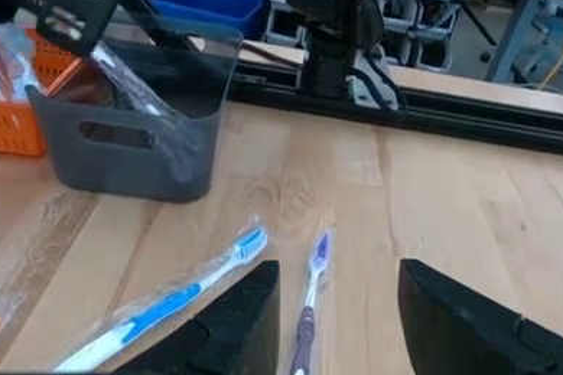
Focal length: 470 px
forward gap from the gripper tips along the approach axis to the grey bin at column 130, row 131: 22.9 centimetres
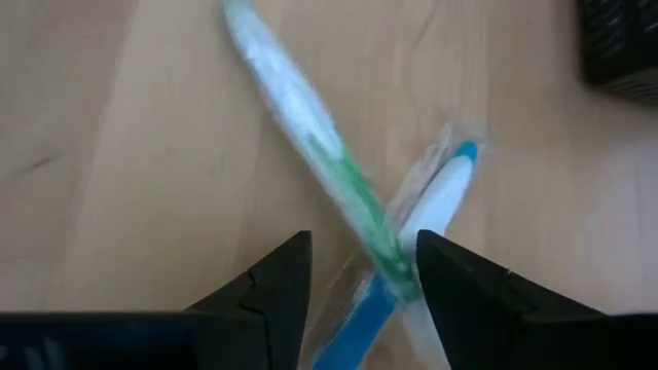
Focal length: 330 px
forward gap from the gripper tips along the approach axis to the blue-and-white toothbrush at column 437, row 200: 1.5 centimetres
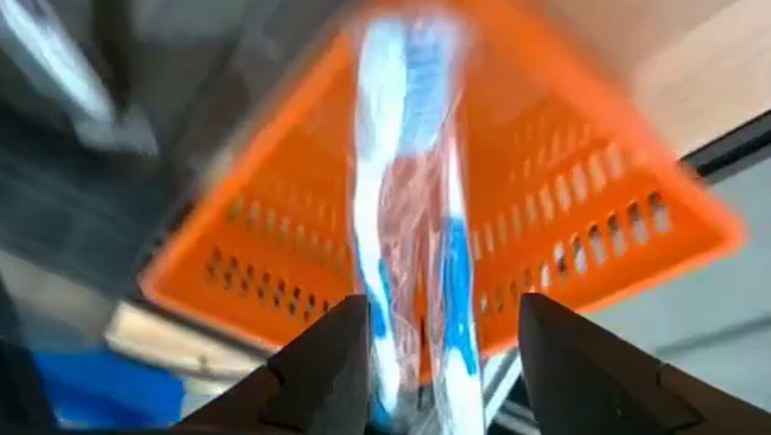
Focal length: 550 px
forward gap from the gripper tips along the approach axis to the orange basket at column 587, row 197: 7.6 centimetres
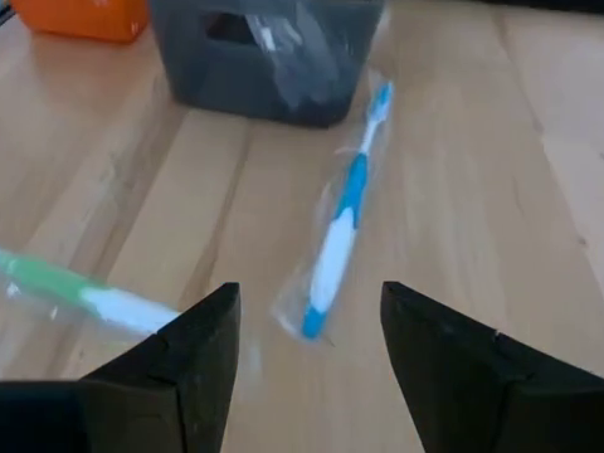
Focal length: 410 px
forward gap from the gripper tips along the approach axis to the grey bin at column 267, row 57: 15.7 centimetres
